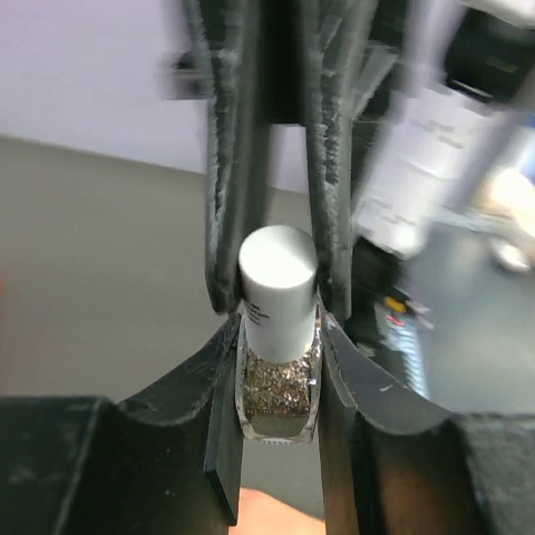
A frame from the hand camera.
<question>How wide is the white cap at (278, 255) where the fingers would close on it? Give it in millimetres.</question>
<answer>14 mm</answer>
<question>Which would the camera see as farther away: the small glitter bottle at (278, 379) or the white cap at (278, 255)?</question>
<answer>the small glitter bottle</answer>
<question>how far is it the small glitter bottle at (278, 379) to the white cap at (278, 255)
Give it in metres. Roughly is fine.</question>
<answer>0.04 m</answer>
